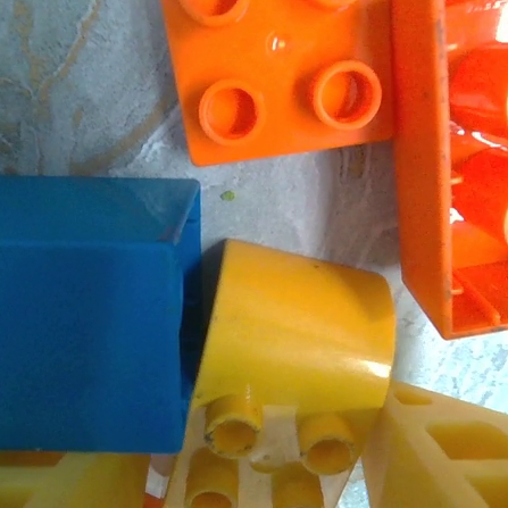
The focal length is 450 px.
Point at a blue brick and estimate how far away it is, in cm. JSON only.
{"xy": [34, 302], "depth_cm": 5.1}
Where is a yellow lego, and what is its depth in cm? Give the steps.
Position in the image: (292, 383)
Endpoints: (199, 373), (374, 415)
Apparent span = √((374 - 199)² + (415 - 373)²) = 180 px
True span ≈ 3.0 cm
Depth = focal length · true span / apparent span = 450 · 3.0 / 180 = 7.5 cm
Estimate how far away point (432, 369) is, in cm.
9.4
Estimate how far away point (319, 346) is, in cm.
7.1
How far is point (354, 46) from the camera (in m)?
0.062
